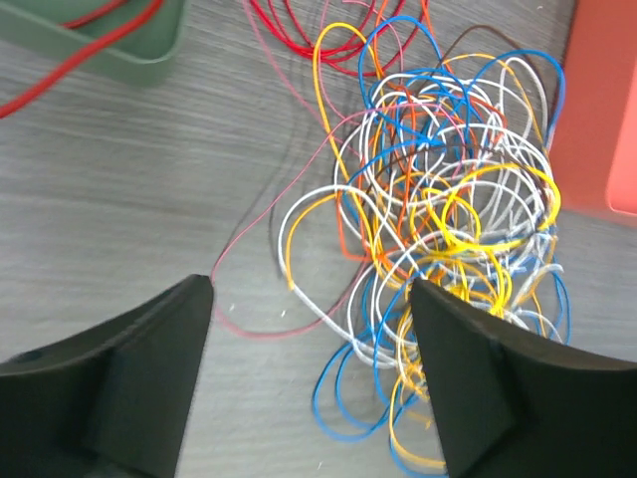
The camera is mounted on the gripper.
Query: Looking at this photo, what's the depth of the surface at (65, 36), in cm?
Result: 14.2 centimeters.
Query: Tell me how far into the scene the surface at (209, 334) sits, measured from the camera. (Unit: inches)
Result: 9.4 inches.
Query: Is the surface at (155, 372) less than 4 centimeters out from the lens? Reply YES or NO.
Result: NO.
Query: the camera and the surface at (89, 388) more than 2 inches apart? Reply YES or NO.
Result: YES.
